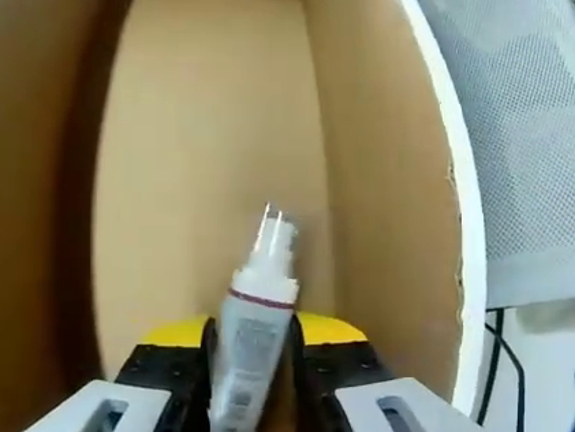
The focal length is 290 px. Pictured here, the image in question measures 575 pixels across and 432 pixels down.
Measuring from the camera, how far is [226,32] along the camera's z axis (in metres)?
0.154

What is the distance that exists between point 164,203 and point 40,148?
69 millimetres

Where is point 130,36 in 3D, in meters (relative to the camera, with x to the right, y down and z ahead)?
(-0.096, -0.112, 0.135)

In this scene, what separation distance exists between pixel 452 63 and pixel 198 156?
10.66 inches

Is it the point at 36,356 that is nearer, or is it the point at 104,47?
the point at 36,356

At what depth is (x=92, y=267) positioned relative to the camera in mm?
118

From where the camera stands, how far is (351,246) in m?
0.132

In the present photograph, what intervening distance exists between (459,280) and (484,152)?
0.691ft

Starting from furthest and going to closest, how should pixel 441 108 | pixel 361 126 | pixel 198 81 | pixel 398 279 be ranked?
pixel 198 81 > pixel 361 126 > pixel 398 279 > pixel 441 108

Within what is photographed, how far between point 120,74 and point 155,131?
4.6cm

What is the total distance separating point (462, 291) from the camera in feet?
0.227

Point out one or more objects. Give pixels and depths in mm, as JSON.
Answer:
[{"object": "small spray bottle", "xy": [246, 342], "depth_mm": 104}]

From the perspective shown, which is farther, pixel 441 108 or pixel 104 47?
pixel 104 47

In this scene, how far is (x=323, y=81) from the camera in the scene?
0.154 metres

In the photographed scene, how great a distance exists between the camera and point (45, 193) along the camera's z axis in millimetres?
100

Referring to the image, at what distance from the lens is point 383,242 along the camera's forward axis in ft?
0.353

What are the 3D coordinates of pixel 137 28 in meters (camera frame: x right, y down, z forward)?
(-0.094, -0.119, 0.137)

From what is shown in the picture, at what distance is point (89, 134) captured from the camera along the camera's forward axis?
0.404 ft
